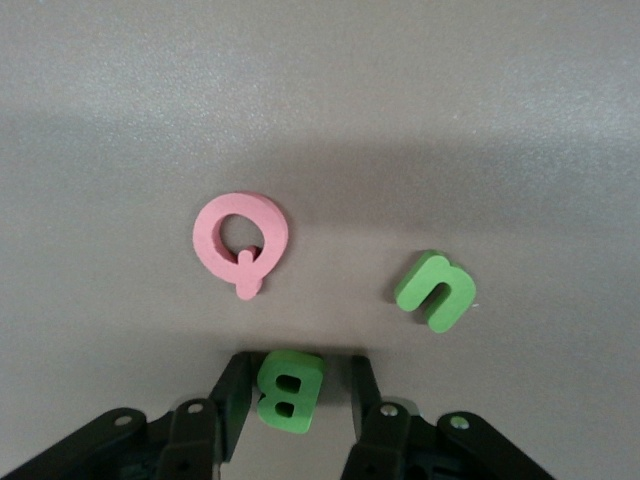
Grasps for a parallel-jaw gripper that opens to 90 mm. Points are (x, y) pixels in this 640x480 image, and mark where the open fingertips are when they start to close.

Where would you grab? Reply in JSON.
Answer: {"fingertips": [[385, 252], [480, 322]]}

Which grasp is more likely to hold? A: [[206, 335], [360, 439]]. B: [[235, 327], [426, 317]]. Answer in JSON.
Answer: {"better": "A", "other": "misses"}

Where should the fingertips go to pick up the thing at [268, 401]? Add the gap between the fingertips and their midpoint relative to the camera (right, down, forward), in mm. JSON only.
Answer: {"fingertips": [[230, 372], [343, 400]], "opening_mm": 48, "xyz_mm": [-15, 58, 158]}

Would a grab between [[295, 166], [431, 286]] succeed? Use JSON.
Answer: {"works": false, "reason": "misses"}

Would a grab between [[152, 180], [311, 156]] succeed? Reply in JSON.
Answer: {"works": false, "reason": "slips"}

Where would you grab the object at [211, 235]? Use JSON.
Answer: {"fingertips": [[184, 182], [296, 293]]}

